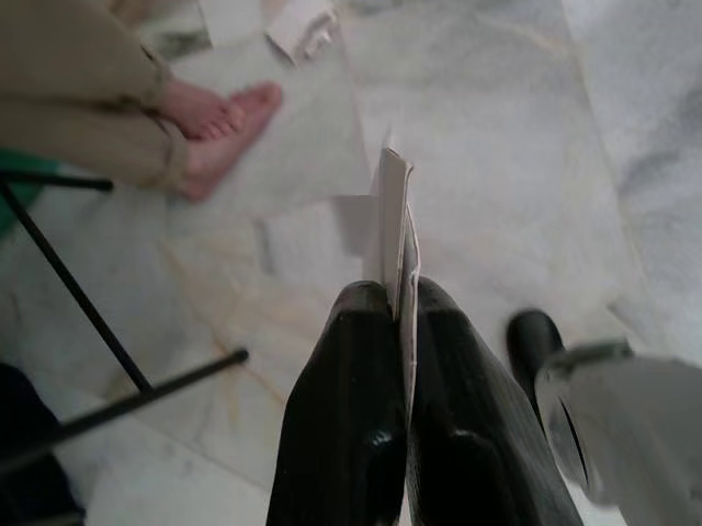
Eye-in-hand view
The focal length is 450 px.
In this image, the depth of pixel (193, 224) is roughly 79 cm.
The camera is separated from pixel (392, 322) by 7 cm.
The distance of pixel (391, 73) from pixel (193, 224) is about 42 cm.
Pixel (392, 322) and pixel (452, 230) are 59 cm apart.
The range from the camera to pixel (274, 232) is 73 cm.
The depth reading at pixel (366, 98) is 70 cm.
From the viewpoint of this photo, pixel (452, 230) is 64 cm away.
